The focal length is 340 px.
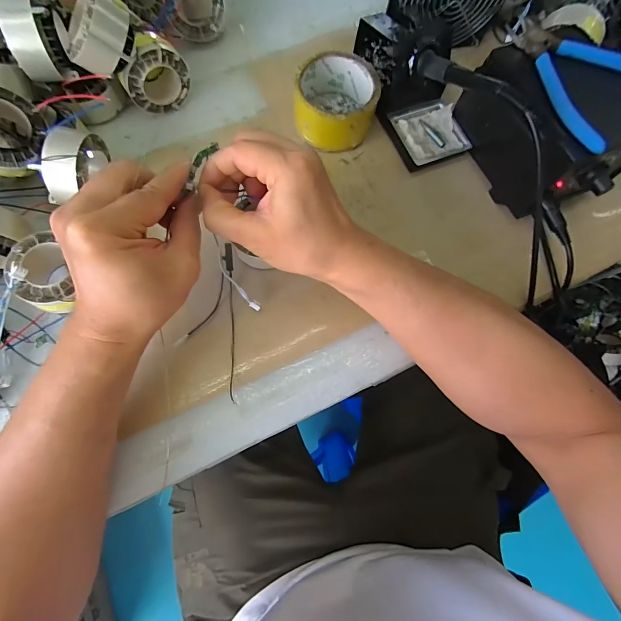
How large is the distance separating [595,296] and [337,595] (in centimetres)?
70.4

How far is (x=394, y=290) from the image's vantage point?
0.813 ft

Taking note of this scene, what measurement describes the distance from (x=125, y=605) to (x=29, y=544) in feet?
3.266

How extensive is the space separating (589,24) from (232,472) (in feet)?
2.034

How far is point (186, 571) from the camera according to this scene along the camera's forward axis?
1.285ft

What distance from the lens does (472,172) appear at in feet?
1.211

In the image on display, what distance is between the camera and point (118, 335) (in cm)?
21.7

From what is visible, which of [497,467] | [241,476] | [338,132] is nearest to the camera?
[338,132]

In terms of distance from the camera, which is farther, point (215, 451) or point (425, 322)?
point (215, 451)

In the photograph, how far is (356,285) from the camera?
0.253 meters

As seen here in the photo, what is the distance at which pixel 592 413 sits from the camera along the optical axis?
0.250 m

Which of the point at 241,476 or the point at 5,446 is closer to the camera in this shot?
the point at 5,446

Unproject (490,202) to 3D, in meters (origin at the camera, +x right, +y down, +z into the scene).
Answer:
(0.192, -0.116, 0.363)

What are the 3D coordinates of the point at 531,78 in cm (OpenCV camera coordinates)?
(19.4, -20.4, 29.9)

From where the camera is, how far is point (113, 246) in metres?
0.189

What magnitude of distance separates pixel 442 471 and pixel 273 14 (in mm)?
651

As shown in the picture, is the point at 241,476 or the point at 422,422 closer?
the point at 241,476

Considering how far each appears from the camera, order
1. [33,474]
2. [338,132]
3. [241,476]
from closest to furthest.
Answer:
1. [33,474]
2. [338,132]
3. [241,476]

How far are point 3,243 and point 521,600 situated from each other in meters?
0.478

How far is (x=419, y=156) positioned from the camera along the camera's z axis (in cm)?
35.3

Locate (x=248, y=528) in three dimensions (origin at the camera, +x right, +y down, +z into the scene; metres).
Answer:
(-0.070, 0.246, 0.380)

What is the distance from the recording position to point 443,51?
339 mm

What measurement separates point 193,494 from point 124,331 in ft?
0.905
